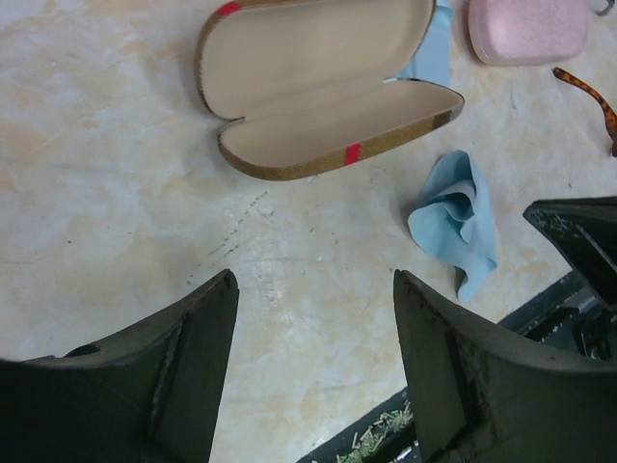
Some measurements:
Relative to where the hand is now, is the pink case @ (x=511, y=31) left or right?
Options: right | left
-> right
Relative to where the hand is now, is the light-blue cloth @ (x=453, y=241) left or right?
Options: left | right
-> right
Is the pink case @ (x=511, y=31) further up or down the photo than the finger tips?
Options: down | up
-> up
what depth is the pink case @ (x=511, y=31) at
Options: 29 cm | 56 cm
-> 29 cm
